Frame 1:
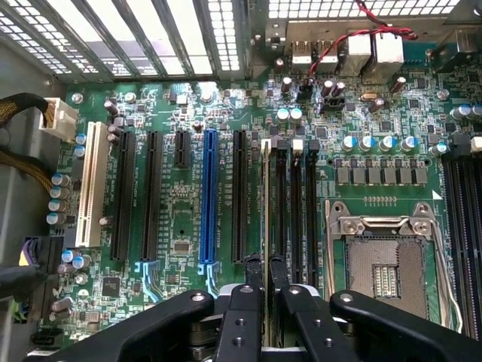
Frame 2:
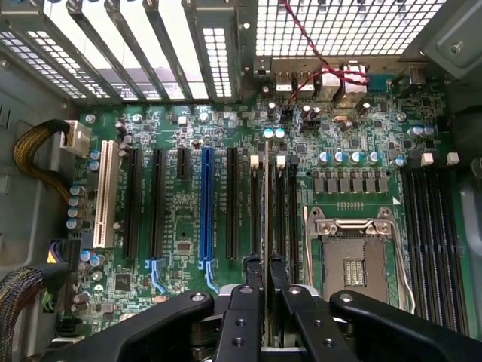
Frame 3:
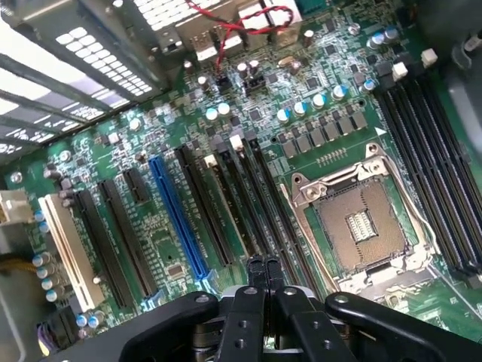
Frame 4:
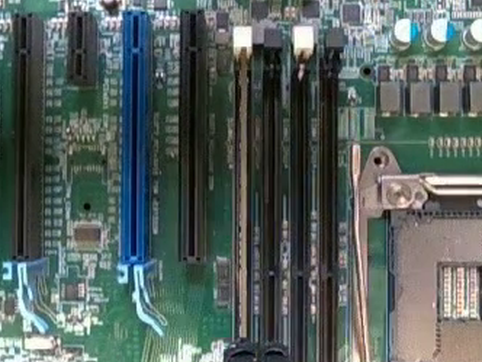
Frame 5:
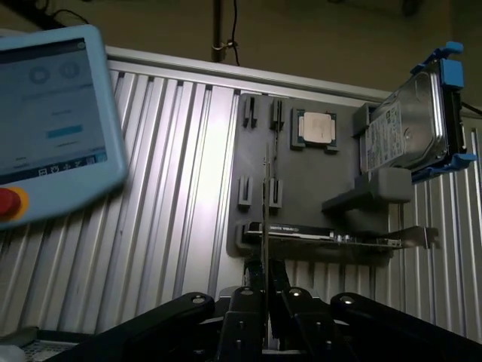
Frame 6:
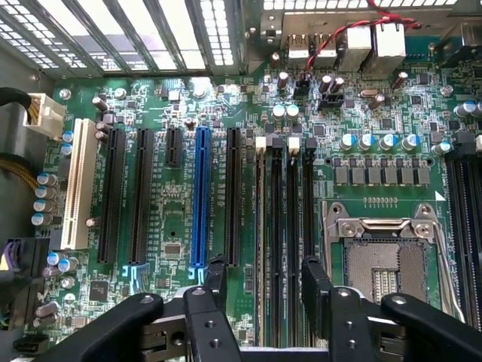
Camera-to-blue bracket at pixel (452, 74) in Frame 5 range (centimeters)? 26.1cm
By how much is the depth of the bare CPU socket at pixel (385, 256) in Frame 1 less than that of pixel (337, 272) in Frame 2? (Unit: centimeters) 3.7cm
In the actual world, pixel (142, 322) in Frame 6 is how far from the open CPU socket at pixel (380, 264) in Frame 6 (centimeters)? 14.8cm
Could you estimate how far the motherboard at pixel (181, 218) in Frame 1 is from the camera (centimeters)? 20.6cm
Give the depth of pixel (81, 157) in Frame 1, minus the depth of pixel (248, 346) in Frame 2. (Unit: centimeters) 13.8cm
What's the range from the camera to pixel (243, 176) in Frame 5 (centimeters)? 36.3cm
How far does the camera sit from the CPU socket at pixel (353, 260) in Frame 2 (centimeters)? 23.1cm
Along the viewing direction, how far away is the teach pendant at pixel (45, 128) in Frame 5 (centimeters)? 33.5cm
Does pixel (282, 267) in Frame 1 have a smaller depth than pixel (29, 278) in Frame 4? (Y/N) Y
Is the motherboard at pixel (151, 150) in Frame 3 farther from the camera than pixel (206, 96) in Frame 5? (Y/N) N
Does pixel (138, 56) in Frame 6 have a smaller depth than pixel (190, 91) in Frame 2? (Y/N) Y
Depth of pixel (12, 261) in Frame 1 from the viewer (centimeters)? 18.6cm
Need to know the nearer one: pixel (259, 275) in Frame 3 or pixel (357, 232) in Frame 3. pixel (259, 275) in Frame 3
